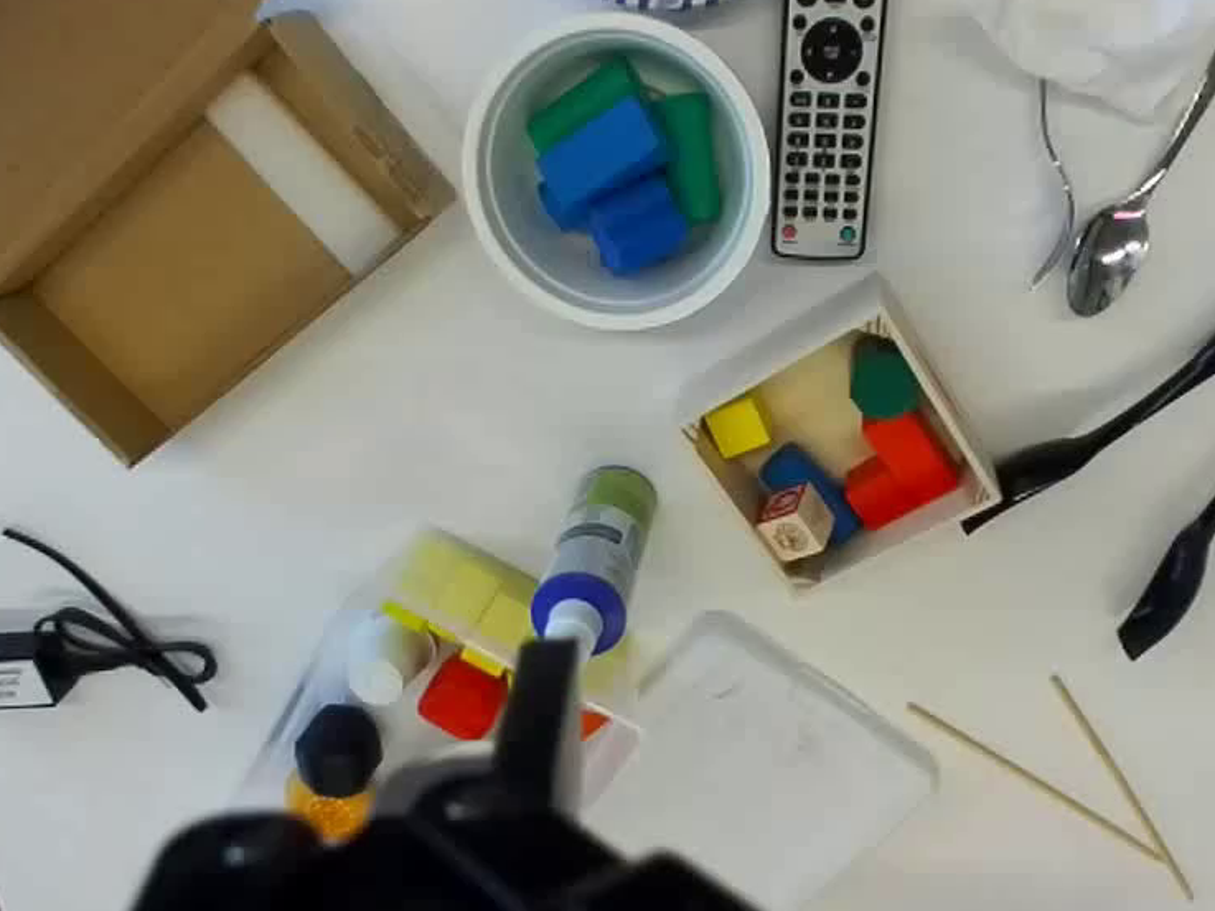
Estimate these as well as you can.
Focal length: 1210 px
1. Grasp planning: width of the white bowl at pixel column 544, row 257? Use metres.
Approx. 0.162 m
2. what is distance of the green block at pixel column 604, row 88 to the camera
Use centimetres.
Approx. 60.4 cm
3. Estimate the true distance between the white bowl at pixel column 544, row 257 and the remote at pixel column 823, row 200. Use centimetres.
Approx. 15.6 cm
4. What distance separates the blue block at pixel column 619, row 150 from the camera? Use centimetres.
Approx. 59.4 cm
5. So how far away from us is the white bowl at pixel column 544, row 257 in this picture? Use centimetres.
Approx. 67.4 cm
